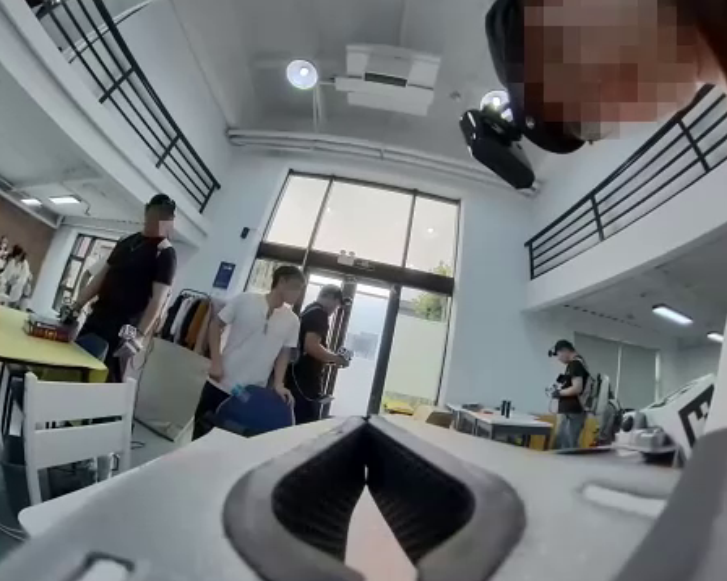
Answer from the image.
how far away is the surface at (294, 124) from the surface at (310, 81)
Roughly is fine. 1.5 m.
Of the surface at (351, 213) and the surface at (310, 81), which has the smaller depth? The surface at (310, 81).
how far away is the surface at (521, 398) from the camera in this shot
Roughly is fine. 3.4 m.
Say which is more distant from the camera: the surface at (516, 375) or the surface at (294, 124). The surface at (294, 124).
